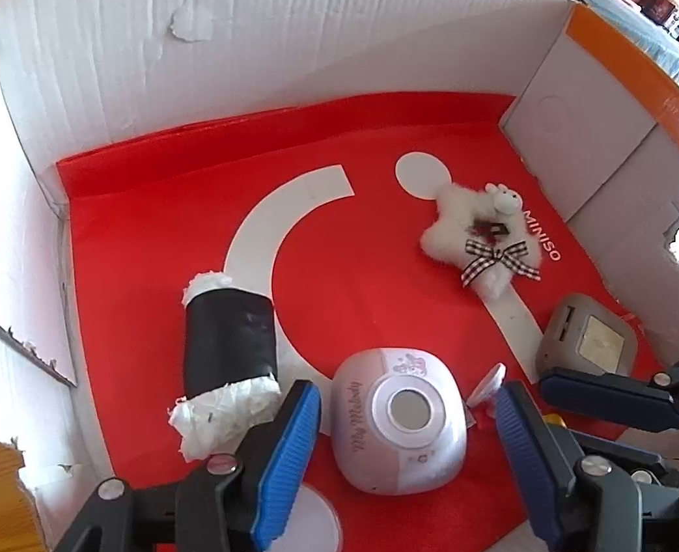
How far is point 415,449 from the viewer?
0.112 meters

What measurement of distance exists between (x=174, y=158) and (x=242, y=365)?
0.333 feet

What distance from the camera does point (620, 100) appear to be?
15.7 centimetres

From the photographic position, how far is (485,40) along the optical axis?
0.176 metres

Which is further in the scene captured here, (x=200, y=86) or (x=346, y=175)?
(x=346, y=175)

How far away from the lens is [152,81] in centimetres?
13.4

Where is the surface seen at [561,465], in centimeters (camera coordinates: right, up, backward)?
(4.6, -4.1, -6.9)

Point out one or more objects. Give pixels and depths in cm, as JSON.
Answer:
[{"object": "box", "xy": [290, 32], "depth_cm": 14.4}, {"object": "roll", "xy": [230, 336], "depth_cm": 12.8}]

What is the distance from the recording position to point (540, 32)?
17.5 centimetres

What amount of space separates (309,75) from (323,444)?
15.4 cm

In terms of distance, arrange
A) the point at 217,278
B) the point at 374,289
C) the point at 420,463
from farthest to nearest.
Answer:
the point at 374,289 → the point at 217,278 → the point at 420,463

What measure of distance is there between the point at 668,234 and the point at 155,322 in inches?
9.55

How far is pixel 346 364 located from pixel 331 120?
0.122 metres

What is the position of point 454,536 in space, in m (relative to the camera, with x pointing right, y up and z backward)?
(0.038, -0.095, -0.119)

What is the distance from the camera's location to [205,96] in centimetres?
15.3

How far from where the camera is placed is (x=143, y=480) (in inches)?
4.50

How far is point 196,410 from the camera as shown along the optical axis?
11.3cm

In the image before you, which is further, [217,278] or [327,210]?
[327,210]
